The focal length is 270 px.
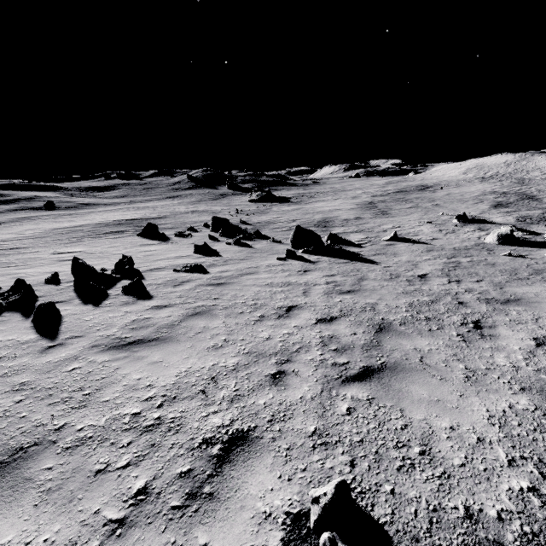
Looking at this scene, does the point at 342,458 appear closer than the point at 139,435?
Yes

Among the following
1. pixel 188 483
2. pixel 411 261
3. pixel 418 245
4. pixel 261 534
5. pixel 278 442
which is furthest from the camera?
pixel 418 245

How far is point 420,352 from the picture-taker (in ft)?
15.9

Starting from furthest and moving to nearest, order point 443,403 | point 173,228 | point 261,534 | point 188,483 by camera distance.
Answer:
point 173,228 > point 443,403 > point 188,483 > point 261,534

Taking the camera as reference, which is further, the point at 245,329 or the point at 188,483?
the point at 245,329

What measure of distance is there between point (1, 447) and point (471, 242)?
18.9 metres

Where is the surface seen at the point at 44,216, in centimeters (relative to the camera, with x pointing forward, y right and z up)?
(4100, -3427, 852)

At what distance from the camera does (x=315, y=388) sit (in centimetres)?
382

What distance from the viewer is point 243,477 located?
2.53 m

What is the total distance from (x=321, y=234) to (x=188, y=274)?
12357 millimetres

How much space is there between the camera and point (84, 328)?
223 inches

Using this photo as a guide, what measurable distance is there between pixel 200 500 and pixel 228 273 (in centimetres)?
844

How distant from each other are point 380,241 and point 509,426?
14662 mm

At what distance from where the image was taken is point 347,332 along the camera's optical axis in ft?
18.2

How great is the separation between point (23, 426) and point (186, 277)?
22.8ft

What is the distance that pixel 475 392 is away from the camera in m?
3.84

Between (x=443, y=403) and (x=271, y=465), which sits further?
(x=443, y=403)

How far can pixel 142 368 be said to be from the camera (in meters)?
4.26

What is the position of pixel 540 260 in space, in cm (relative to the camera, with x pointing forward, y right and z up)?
(1148, 1124, 52)

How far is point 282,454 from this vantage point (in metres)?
2.78

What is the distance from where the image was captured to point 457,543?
6.78 feet

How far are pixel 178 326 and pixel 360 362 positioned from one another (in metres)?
3.69

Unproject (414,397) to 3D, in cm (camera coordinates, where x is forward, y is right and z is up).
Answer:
(369, 191, -168)
